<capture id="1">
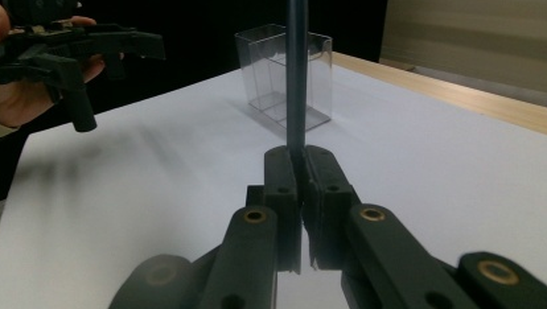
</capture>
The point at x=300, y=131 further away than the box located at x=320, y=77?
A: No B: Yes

A

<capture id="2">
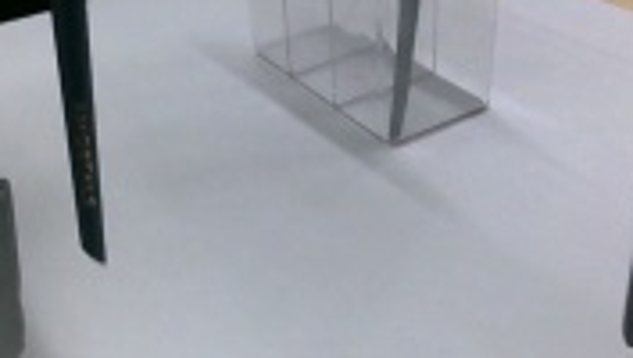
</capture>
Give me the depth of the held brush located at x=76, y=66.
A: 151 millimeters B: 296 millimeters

A

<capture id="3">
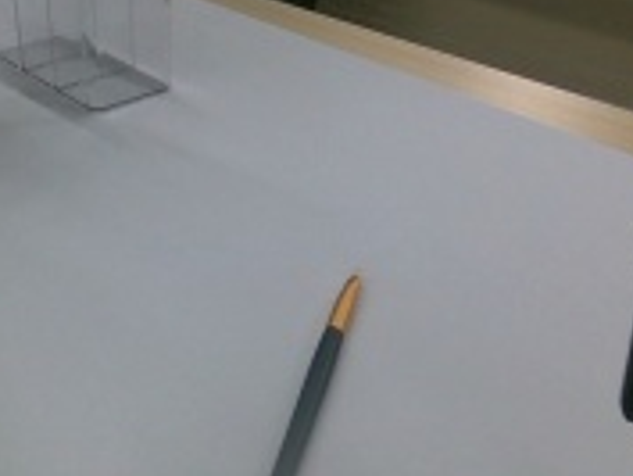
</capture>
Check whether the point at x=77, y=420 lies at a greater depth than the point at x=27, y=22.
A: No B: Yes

A

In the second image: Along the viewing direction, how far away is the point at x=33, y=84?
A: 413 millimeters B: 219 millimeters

A

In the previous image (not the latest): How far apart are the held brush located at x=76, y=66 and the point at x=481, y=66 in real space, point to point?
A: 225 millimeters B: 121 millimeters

A

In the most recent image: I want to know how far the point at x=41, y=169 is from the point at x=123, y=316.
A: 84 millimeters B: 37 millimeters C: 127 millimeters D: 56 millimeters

C

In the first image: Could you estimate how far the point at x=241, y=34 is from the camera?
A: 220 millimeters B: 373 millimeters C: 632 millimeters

B

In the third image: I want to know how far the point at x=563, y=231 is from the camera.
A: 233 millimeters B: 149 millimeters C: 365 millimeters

C

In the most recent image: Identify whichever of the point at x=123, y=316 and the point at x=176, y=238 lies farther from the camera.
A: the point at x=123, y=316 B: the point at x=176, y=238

B

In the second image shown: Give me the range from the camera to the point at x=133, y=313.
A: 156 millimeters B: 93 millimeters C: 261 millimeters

C

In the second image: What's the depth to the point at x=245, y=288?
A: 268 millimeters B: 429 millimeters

A

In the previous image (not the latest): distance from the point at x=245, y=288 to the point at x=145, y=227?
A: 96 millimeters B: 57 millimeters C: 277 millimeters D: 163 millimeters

B

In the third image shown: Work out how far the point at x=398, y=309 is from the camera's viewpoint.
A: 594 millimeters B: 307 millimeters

B

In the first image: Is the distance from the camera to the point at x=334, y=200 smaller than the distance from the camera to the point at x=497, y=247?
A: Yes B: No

A

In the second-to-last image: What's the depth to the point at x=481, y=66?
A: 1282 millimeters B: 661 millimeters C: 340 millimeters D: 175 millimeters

C

